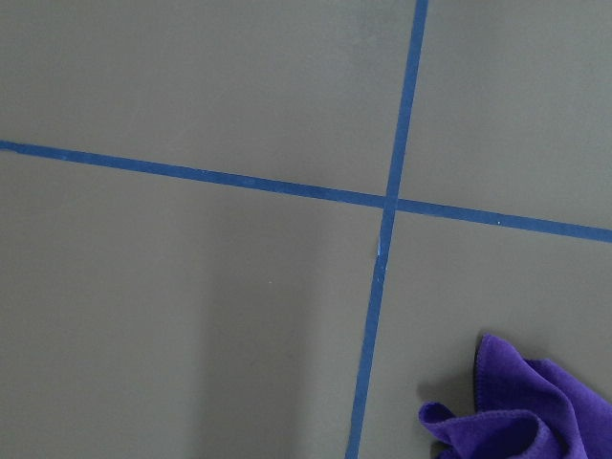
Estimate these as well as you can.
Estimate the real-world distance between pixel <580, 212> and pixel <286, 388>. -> 28 cm
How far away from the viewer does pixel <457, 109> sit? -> 36 cm
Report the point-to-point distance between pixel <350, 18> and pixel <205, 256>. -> 24 cm
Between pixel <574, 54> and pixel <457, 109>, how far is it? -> 10 cm
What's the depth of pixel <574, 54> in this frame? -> 36 cm
